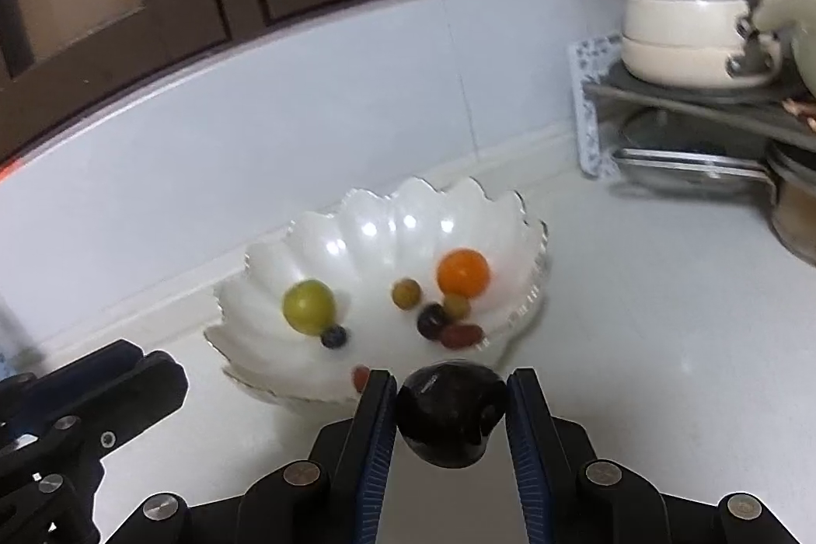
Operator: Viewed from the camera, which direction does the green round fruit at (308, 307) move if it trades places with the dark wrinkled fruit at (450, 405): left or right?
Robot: right
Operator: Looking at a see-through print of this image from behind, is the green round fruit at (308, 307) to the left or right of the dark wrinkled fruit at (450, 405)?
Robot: right
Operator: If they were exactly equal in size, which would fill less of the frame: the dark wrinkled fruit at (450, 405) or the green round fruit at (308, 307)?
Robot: the green round fruit
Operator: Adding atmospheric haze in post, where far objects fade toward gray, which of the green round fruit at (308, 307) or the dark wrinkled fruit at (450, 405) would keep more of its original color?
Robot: the dark wrinkled fruit
